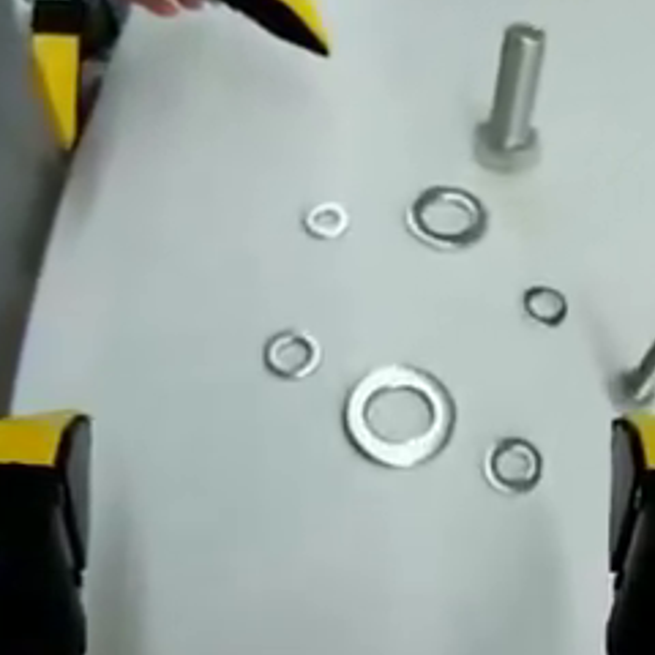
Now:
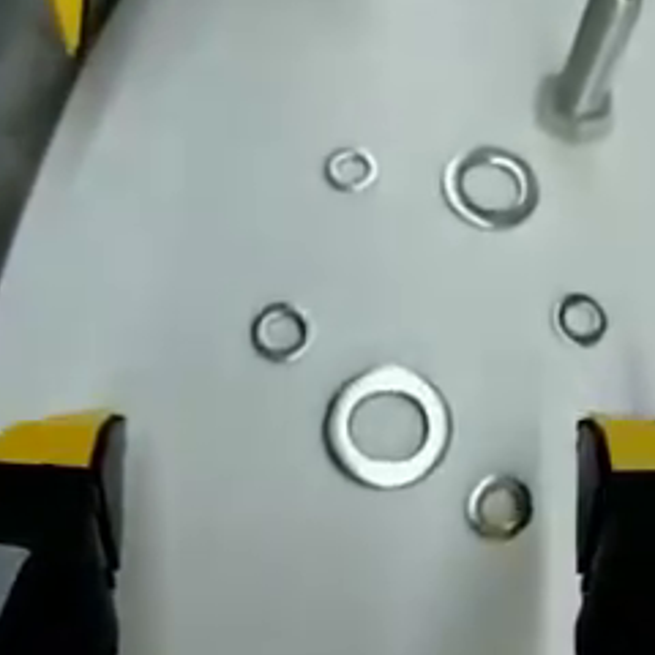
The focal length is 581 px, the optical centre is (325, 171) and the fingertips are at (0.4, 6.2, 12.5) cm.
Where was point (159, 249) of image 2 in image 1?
[168, 303]
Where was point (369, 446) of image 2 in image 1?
[385, 432]
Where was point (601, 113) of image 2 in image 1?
[530, 143]
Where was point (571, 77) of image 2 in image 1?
[499, 118]
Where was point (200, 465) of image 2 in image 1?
[235, 473]
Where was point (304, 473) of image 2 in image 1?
[328, 463]
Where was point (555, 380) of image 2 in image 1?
[531, 355]
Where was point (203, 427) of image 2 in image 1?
[233, 440]
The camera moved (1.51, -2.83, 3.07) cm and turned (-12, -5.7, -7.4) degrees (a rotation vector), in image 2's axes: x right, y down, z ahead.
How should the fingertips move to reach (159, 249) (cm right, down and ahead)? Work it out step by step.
In image 1: (168, 303)
Lens distortion: small
Without the rotation = (168, 303) rotated by (12, 5.7, 7.4) degrees = (224, 161)
Disparity in y = 161 − 249 = -88 px
Pixels from centre = 161 − 171 = -10 px
Depth = (focal length × move down − pixels from centre × move ahead) / disparity = (581 × (-2.83) − (-10) × 3.07) / (-88) = (-1644.23 − (-30.7)) / (-88) = -1613.53 / (-88) = 18.3 cm
Right of the camera ≈ -5.4 cm
Down from the camera ≈ 2.5 cm
Offset = (right, down, depth) − fingertips = (-5.4, 2.5, 18.3) − (0.4, 6.2, 12.5) = (-5.8, -3.7, 5.8) cm
Between the fingers? no
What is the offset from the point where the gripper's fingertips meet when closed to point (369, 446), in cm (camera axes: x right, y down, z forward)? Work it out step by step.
In image 1: (385, 432)
Lens distortion: significant, but it mostly cancels in the depth
Without the rotation = (385, 432) rotated by (12, 5.7, 7.4) degrees = (413, 308)
Disparity in y = 308 − 446 = -138 px
Pixels from centre = 308 − 171 = 137 px
Depth = (focal length × move down − pixels from centre × move ahead) / disparity = (581 × (-2.83) − 137 × 3.07) / (-138) = (-1644.23 − 420.59) / (-138) = -2064.82 / (-138) = 15.0 cm
Right of the camera ≈ 1.2 cm
Down from the camera ≈ 7.8 cm
Offset = (right, down, depth) − fingertips = (1.2, 7.8, 15.0) − (0.4, 6.2, 12.5) = (0.8, 1.6, 2.5) cm
Between the fingers? no
